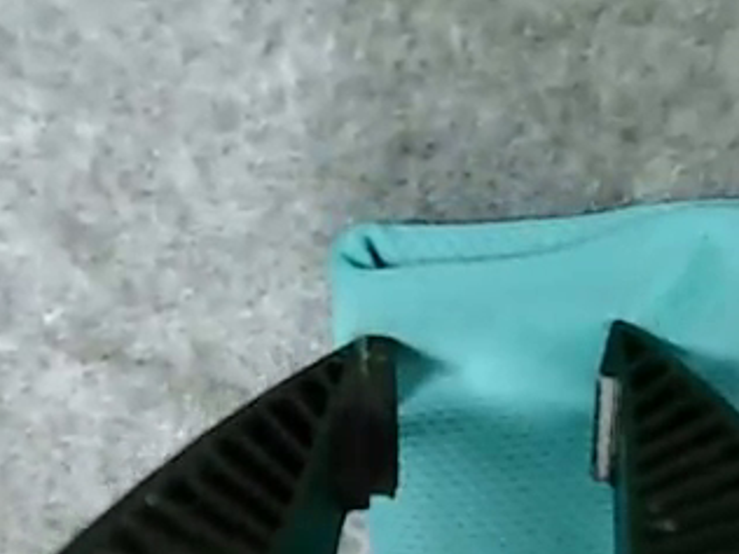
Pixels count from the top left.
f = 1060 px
The camera sees point x=719, y=258 at a depth of 11.7 centimeters.
The z-distance from the camera to point x=737, y=258 is 11.7 centimeters.
The distance between the lens and point x=108, y=1 is 11.0 centimeters.
The camera is separated from point x=40, y=73 by 11.5 centimeters.
The nearer to the camera, of point x=188, y=522 and point x=253, y=239, is point x=188, y=522.
In camera coordinates, point x=162, y=529 has a depth of 9.7 centimeters.
The straight-line distance between point x=188, y=522 and point x=108, y=1 is 5.3 centimeters.
